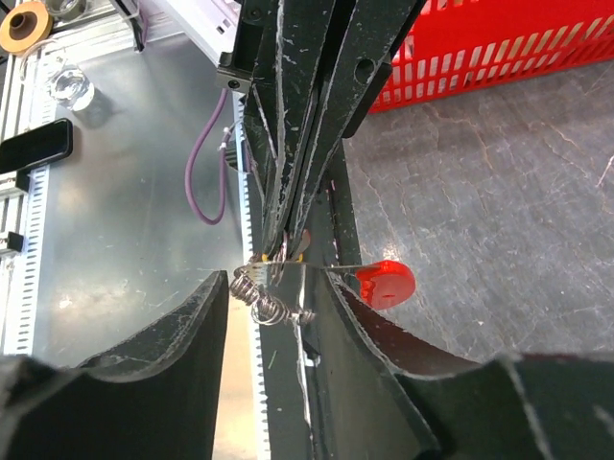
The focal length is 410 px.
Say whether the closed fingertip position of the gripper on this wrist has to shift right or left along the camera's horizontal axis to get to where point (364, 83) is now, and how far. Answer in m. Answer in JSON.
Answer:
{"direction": "right", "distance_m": 0.034}

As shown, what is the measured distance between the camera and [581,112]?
1.804ft

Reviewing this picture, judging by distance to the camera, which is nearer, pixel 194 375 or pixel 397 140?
pixel 194 375

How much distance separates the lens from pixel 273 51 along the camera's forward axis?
0.179 meters

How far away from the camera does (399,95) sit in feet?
1.836

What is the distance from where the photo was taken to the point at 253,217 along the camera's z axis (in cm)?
58.3

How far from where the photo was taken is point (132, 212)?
62.2 centimetres

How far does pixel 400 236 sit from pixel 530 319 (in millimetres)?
173

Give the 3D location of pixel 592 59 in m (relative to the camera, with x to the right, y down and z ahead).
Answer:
(0.362, -0.217, 0.548)

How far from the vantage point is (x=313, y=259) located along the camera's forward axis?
21.73 inches

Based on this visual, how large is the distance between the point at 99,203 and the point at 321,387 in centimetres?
44.2

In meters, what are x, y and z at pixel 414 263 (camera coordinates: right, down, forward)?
(0.134, 0.042, 0.529)

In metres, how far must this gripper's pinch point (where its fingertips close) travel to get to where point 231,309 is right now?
0.420

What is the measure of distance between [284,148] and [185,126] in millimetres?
543

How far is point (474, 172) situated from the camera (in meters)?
0.550

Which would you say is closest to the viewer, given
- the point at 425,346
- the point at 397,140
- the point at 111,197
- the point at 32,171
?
the point at 425,346

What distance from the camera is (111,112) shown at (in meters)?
0.689

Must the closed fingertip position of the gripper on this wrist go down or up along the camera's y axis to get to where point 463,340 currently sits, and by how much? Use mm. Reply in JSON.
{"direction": "down", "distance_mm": 111}

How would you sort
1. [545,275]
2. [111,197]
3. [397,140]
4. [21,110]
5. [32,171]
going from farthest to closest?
[21,110]
[32,171]
[111,197]
[397,140]
[545,275]

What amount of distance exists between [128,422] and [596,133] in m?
0.637

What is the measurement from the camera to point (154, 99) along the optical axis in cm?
68.2

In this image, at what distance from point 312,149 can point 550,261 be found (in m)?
0.446

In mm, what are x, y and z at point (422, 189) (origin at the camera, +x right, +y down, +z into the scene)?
(151, -54, 555)

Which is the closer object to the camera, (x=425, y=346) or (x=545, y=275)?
(x=425, y=346)

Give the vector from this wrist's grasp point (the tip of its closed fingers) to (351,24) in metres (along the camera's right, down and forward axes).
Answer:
(0.028, -0.092, 0.000)

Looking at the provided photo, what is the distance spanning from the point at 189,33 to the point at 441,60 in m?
0.292

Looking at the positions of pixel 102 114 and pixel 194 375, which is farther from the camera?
pixel 102 114
